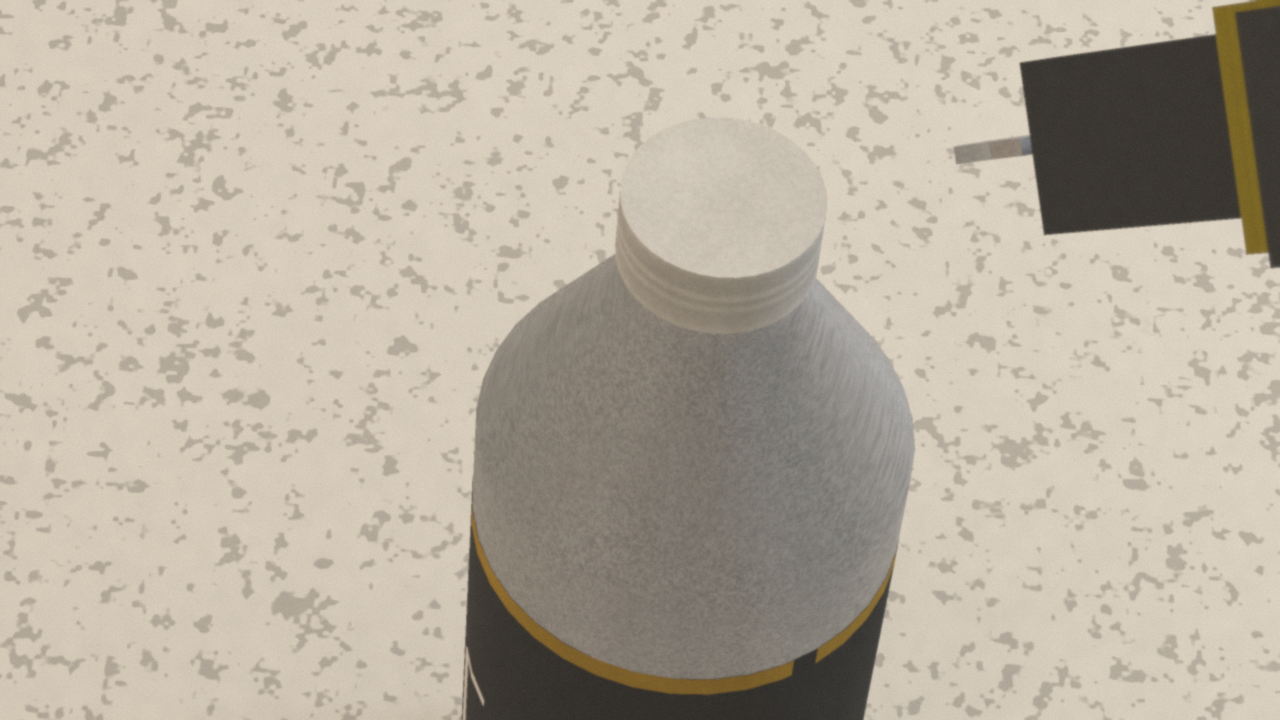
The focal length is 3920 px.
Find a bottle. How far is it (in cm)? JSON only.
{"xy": [688, 462], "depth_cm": 57.9}
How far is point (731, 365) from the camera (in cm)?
57.3
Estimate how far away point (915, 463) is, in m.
0.769
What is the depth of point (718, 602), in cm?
58.8
